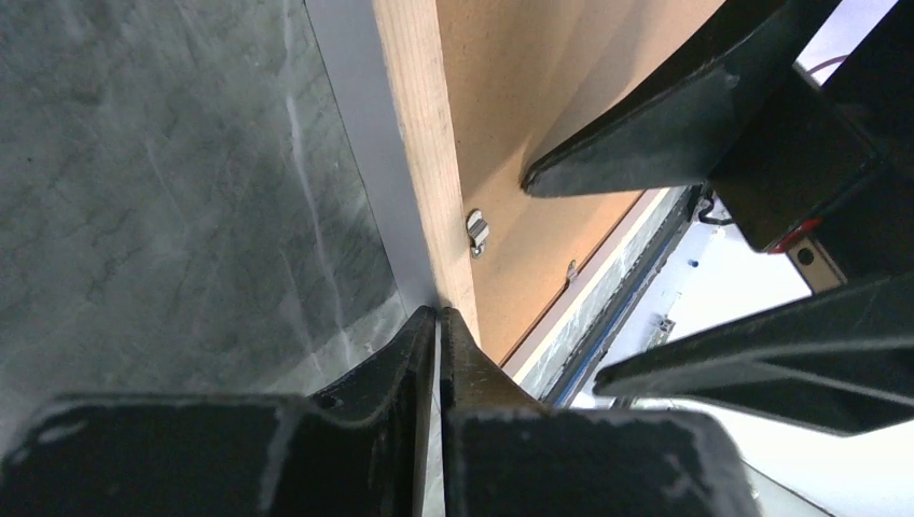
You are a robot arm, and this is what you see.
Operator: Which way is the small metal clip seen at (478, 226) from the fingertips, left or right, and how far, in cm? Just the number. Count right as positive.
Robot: +1.3
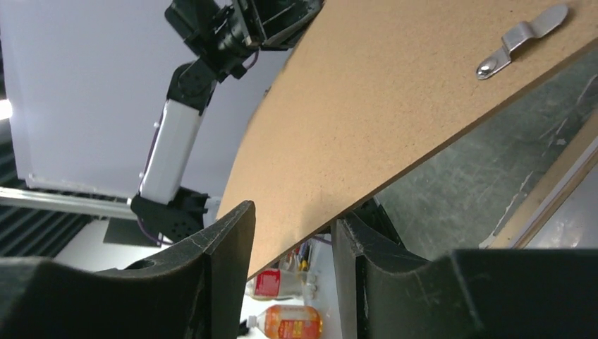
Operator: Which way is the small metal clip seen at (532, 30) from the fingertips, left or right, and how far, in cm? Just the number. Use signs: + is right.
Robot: +6.7
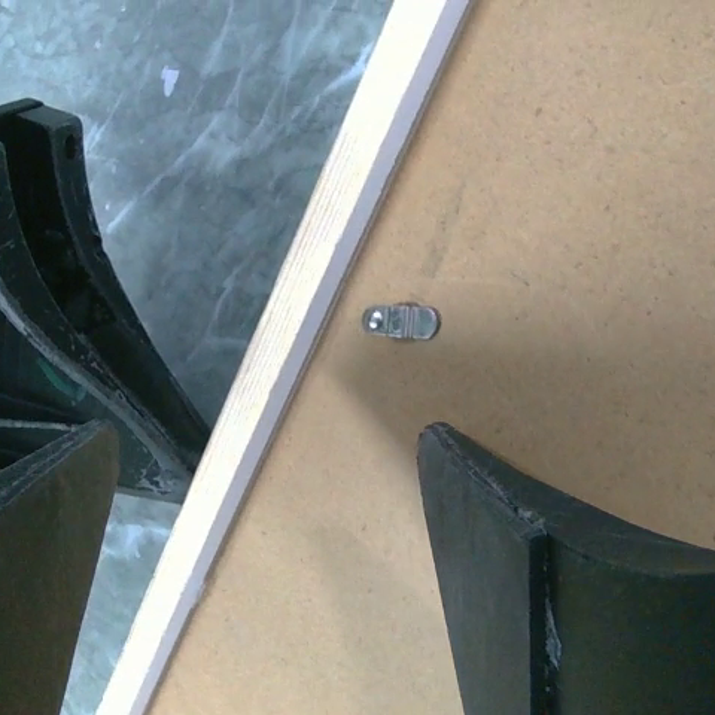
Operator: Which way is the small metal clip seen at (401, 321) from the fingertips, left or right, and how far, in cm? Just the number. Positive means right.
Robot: +3.2
